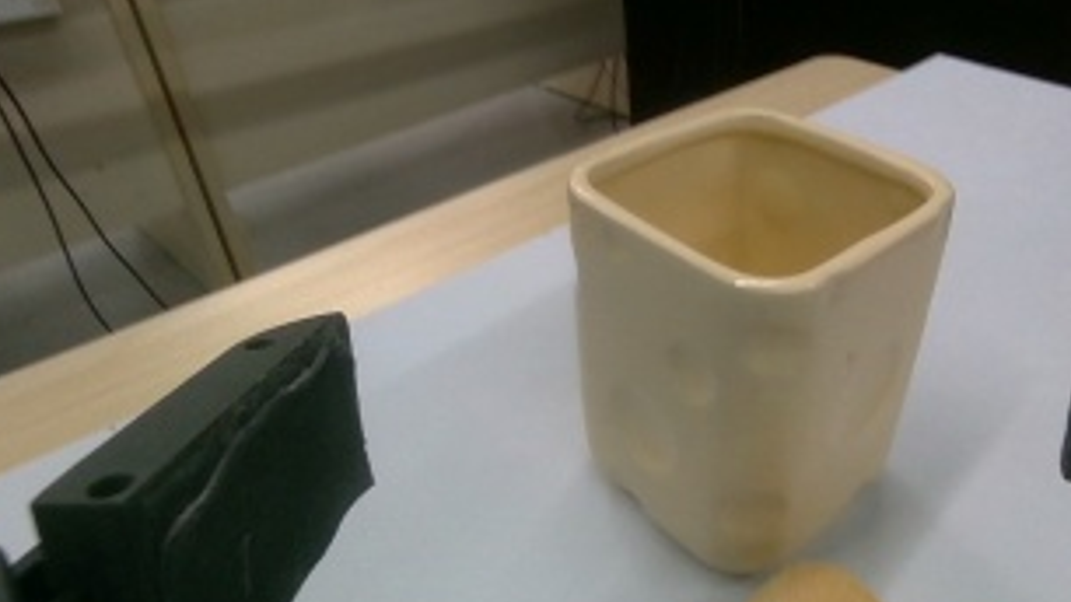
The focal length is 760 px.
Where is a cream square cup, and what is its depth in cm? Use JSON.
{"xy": [757, 229], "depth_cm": 25.4}
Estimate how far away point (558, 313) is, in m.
0.33
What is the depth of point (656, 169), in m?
0.22
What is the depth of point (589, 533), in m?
0.24
